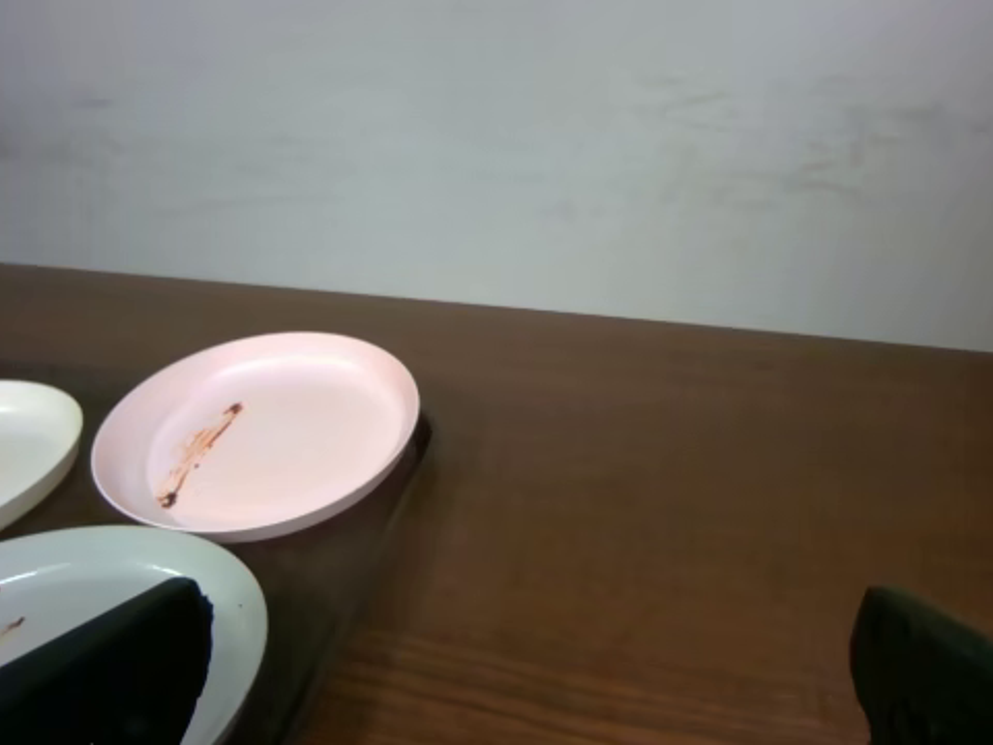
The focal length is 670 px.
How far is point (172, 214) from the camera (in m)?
0.662
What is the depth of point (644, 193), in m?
0.568
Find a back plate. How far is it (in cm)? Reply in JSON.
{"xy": [259, 433], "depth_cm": 43.0}
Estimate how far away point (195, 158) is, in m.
0.630
